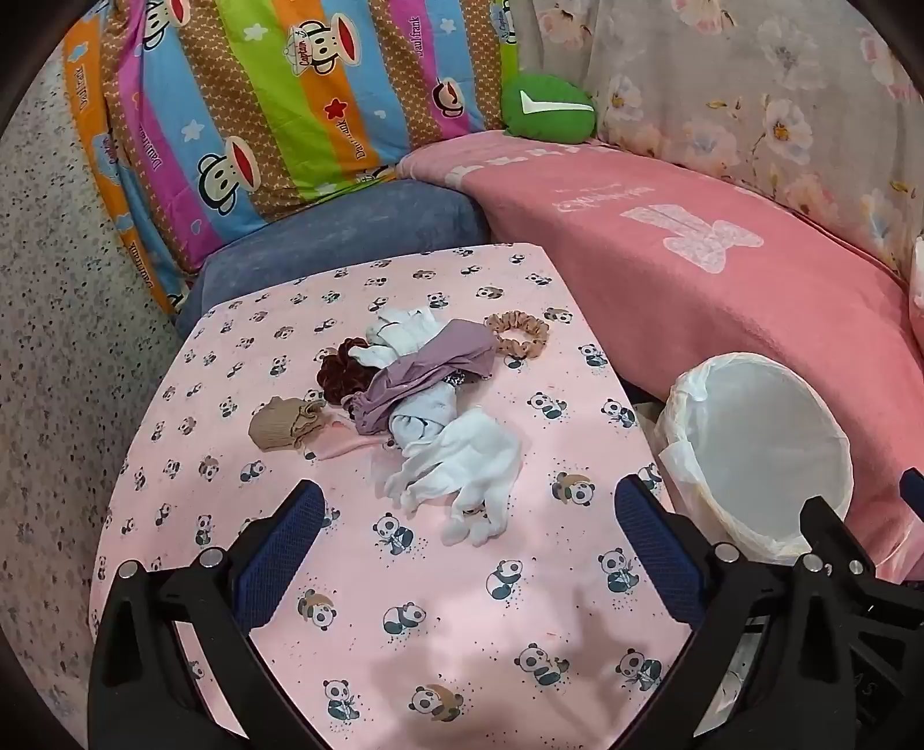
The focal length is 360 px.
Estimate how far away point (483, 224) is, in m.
0.853
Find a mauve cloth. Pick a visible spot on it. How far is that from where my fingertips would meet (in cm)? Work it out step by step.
Where the fingertips would meet: pixel (469, 470), depth: about 13.1 cm
Mauve cloth: pixel (463, 345), depth: about 30.6 cm
Forward = object depth - fingertip depth = 30.6 - 13.1 = 17.5 cm
Right of the fingertips: about -0.6 cm
Down from the fingertips: about -6.3 cm
Straight-line distance = sqrt(forward^2 + right^2 + down^2) = sqrt(17.5^2 + (-0.6)^2 + (-6.3)^2) = 18.6 cm
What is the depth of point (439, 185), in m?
0.878
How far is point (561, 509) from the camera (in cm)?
25.9
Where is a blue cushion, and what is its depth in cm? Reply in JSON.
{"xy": [399, 217], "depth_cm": 77.2}
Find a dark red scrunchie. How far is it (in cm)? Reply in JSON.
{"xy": [341, 376], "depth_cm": 34.7}
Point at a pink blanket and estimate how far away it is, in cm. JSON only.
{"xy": [681, 269], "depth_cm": 41.8}
